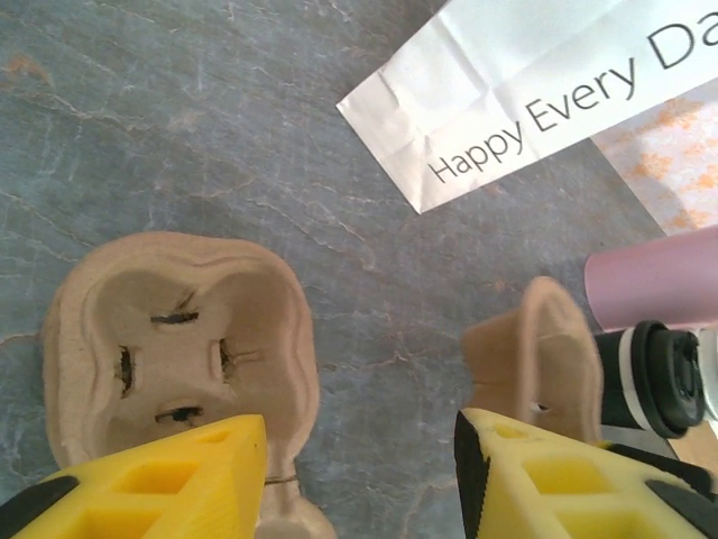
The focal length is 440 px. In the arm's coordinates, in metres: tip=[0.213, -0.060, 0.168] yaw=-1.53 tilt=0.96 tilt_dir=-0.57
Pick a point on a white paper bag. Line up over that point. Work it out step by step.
White paper bag: at (540, 101)
Where the gripper would land: (165, 416)
Error right in the image ≈ 0.162 m
Error up in the image ≈ 0.176 m
Image right, in the arm's axes = (cos(yaw), sin(yaw)) = (cos(-1.53), sin(-1.53)) = (0.041, -0.999)
Image up, in the arm's axes = (-sin(yaw), cos(yaw)) = (0.999, 0.041)
Move = error right * image right + error up * image up = 0.162 * (0.041, -0.999) + 0.176 * (0.999, 0.041) = (0.182, -0.155) m
Goal = tip + move = (0.213, -0.060) + (0.182, -0.155) = (0.395, -0.215) m
Length of the move = sqrt(0.182^2 + (-0.155)^2) = 0.239 m
Lined up to begin with (within 0.02 m)? 0.239 >= 0.02, so no
